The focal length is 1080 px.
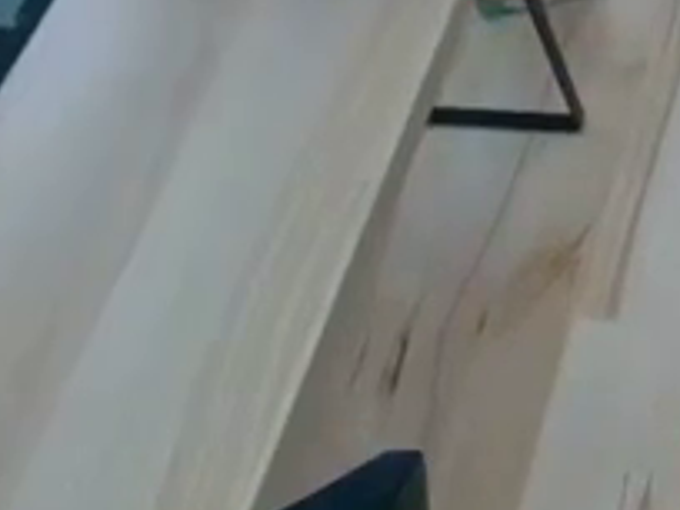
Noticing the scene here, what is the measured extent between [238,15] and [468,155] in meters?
0.160

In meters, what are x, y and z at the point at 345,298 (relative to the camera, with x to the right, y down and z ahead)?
(0.003, 0.015, 0.378)

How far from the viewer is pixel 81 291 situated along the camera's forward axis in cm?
42.4

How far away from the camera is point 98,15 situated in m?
0.511

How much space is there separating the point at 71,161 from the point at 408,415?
18.1 centimetres

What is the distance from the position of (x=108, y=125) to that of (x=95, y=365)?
0.367ft

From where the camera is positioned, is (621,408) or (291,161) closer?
(291,161)

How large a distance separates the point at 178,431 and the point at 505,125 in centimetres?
28.4

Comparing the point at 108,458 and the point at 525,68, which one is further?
the point at 525,68

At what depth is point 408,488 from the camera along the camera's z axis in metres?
0.099

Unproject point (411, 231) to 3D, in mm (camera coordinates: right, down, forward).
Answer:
(39, -12, 572)

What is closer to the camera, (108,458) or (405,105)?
(108,458)

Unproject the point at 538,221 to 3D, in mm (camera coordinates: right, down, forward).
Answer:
(100, -17, 540)

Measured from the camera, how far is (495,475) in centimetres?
47.7

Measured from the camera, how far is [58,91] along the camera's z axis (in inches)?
19.38

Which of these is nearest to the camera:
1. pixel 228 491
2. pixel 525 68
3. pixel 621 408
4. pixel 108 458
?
pixel 228 491

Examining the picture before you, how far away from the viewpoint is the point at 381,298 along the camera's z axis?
1.822 feet

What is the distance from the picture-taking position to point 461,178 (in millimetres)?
576

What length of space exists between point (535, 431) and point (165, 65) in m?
0.221

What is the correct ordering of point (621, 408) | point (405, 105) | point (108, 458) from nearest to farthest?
1. point (108, 458)
2. point (405, 105)
3. point (621, 408)

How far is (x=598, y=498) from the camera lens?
1.477ft

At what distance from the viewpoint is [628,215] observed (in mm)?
520

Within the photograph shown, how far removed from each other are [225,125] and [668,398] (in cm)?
21.8
